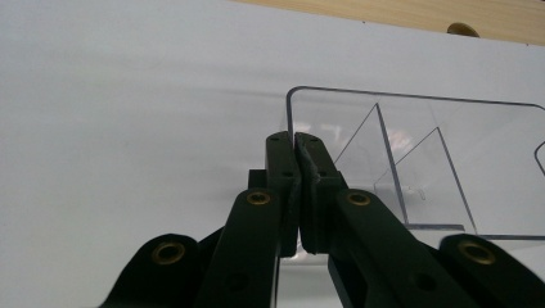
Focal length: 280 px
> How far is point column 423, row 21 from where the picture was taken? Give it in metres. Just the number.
0.322
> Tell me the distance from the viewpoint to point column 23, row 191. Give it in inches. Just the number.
6.9
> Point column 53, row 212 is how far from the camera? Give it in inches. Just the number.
6.9
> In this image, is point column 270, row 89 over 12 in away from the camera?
No
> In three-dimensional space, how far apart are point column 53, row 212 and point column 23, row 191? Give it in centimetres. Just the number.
2.2
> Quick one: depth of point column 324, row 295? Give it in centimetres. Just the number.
19.9
